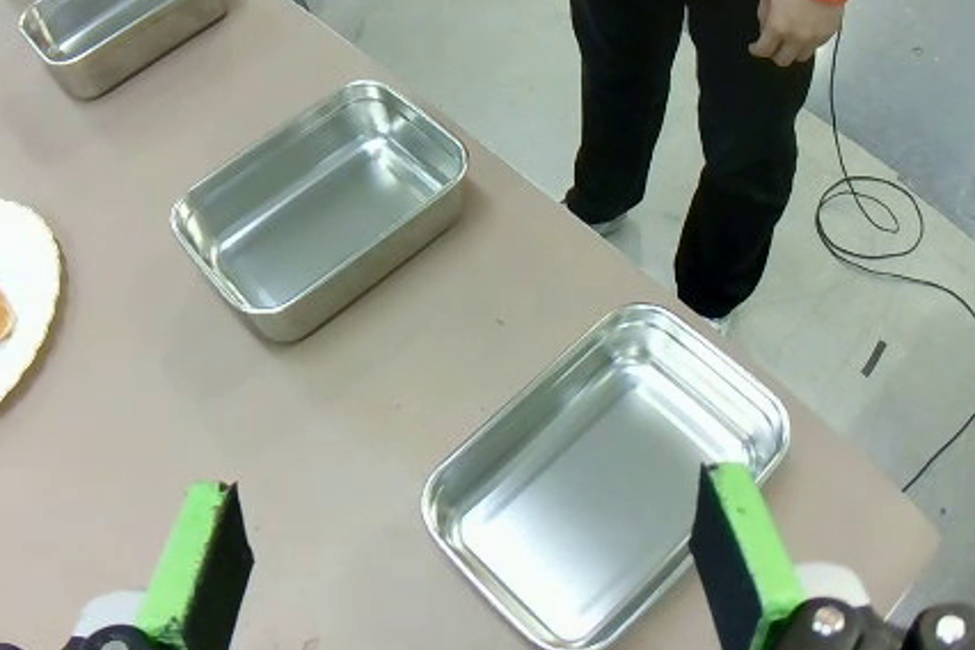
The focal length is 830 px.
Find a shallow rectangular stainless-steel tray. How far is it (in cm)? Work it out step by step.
Pixel: (566, 506)
Opposite edges: (485, 595), (725, 356)
Apparent span = √((725 − 485)² + (595 − 356)²) = 339 px
Real span ≈ 18.4 cm
Depth = focal length × real span ÷ apparent span = 830 × 18.4 ÷ 339 = 45.1 cm
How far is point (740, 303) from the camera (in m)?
1.399
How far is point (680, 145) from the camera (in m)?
1.693
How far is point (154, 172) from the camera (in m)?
0.632
